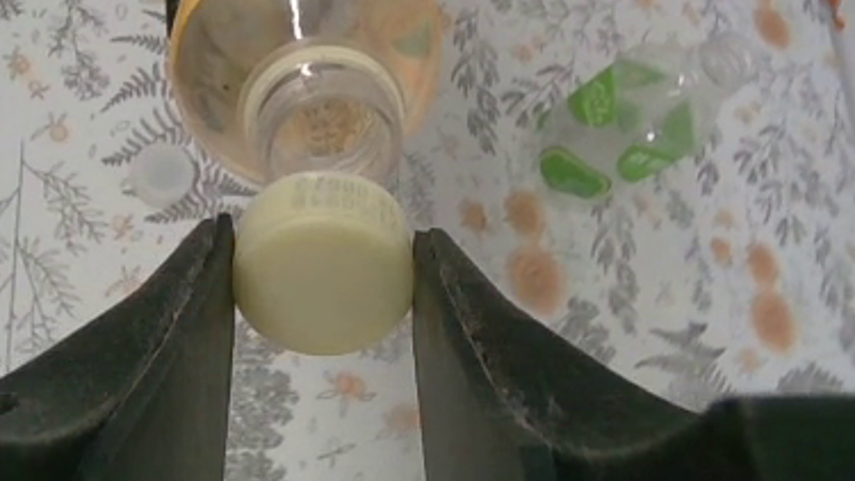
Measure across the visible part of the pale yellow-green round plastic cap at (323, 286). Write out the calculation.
Physical span ≈ 3.0 cm
Endpoints: (323, 172), (323, 354)
Span in the image = 354 − 172 = 182 px
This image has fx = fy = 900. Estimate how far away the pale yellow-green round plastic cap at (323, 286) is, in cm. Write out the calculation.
Distance = focal length × physical span ÷ span in the image = 900 × 3.0 ÷ 182 = 14.8 cm
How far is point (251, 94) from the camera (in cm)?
17.4
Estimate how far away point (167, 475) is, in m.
0.086
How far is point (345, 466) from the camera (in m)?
0.453
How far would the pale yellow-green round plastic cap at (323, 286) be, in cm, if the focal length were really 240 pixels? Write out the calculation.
Distance = focal length × physical span ÷ span in the image = 240 × 3.0 ÷ 182 = 4.0 cm
